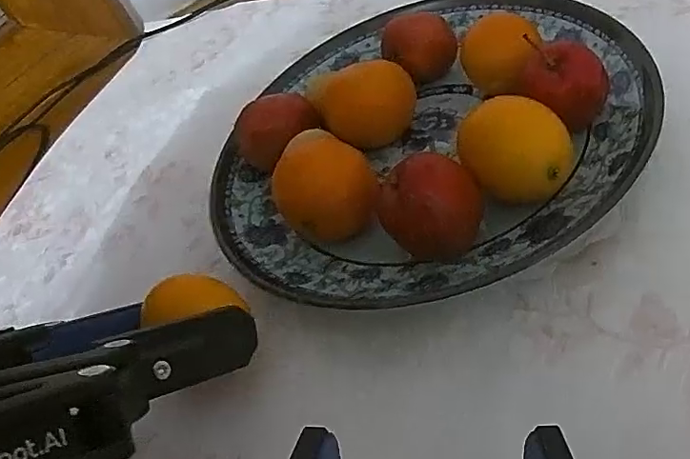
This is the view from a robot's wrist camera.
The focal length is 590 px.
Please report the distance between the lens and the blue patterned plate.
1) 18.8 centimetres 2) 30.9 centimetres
1)
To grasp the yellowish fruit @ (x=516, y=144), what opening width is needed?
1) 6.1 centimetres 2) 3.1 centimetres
2)
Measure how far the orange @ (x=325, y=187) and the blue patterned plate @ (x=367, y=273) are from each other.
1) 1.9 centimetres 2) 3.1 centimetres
2)
